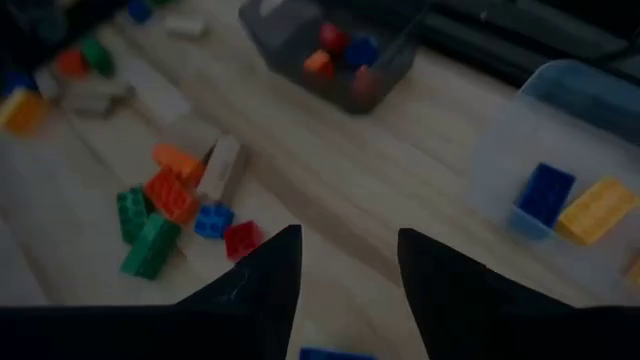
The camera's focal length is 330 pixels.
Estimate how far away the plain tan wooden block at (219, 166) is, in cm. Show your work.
Physical size ≈ 4.3 cm
Edges: (208, 162), (241, 176)
Size in the image = sqrt((241 - 208)^2 + (176 - 162)^2) = 36 px
Distance = focal length * physical size / size in the image = 330 * 4.3 / 36 = 39.4 cm
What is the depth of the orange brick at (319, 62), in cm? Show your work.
Physical size ≈ 3.2 cm
Edges: (307, 59), (332, 65)
Size in the image = sqrt((332 - 307)^2 + (65 - 59)^2) = 26 px
Distance = focal length * physical size / size in the image = 330 * 3.2 / 26 = 40.6 cm
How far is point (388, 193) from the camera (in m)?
0.344
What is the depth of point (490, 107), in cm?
36.8
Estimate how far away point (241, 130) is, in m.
0.414
